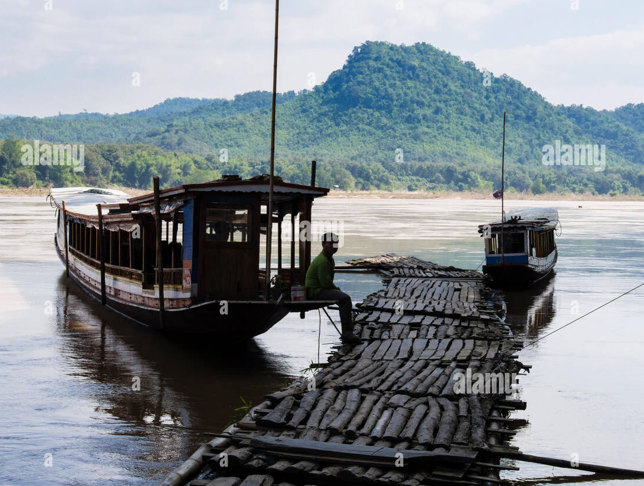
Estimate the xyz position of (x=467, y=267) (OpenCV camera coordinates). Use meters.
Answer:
(5.47, 0.94, 29.01)

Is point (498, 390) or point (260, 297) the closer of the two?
point (498, 390)

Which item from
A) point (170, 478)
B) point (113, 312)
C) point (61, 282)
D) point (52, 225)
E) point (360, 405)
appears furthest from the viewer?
point (52, 225)

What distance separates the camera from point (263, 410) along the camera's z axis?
8813 mm

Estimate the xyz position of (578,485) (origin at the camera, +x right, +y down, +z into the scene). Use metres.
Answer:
(2.74, 2.58, 8.22)

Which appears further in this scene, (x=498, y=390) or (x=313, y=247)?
(x=313, y=247)

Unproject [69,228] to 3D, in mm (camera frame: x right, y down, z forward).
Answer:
(-8357, -475, 25460)

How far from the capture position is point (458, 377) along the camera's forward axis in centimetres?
1021

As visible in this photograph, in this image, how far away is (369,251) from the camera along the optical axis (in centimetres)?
3550

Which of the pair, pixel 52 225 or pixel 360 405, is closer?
pixel 360 405

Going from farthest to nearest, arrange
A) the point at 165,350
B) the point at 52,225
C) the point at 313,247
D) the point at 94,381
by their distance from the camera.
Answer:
1. the point at 52,225
2. the point at 313,247
3. the point at 165,350
4. the point at 94,381

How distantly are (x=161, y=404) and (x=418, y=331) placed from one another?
4901 millimetres

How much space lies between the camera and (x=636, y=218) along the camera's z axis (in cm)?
7539

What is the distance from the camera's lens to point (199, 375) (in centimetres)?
1305

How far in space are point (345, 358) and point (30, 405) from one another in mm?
4633

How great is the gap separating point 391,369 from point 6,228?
134 ft

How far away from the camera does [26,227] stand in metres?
48.2

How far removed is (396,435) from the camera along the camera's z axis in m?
7.72

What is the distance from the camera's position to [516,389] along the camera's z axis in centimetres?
1046

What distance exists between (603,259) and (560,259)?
1.85 meters

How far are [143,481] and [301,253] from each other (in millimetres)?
7274

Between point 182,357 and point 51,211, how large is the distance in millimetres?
56635

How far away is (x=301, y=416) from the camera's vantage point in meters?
8.35
